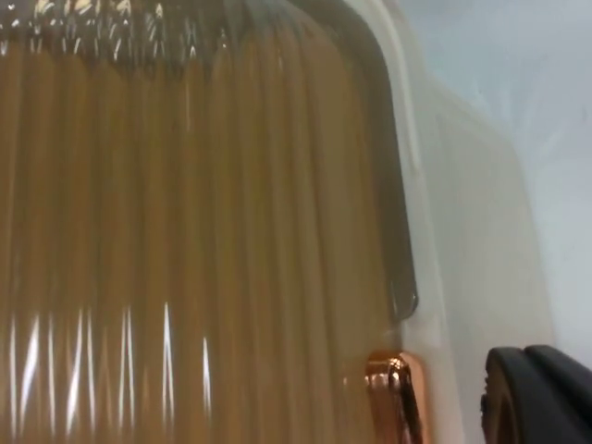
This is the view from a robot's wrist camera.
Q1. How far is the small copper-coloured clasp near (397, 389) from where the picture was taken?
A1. Around 16.2 cm.

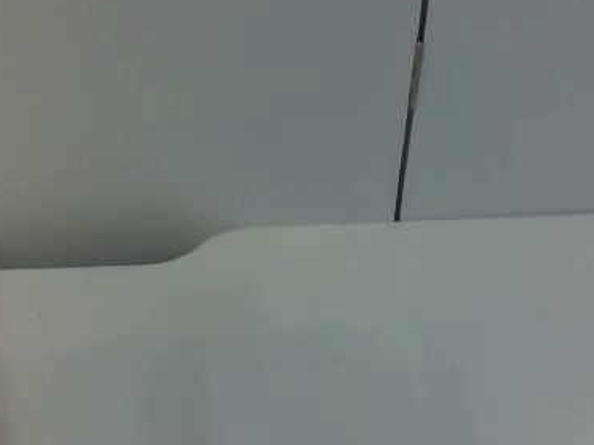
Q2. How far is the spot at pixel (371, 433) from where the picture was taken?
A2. Around 53.3 cm.

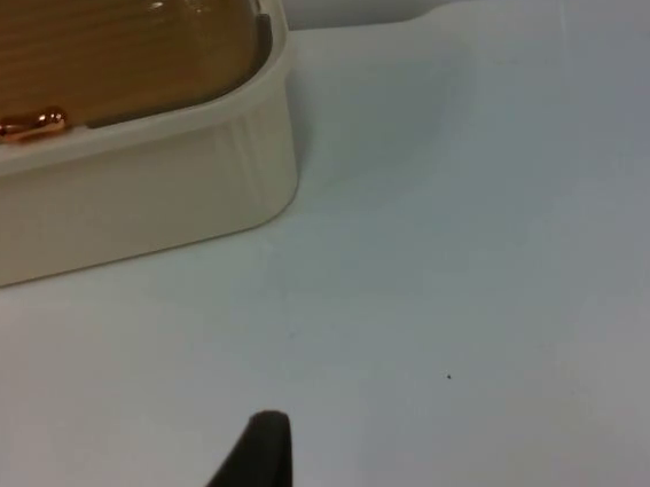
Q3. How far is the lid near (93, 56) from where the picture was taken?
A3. Around 44.8 cm.

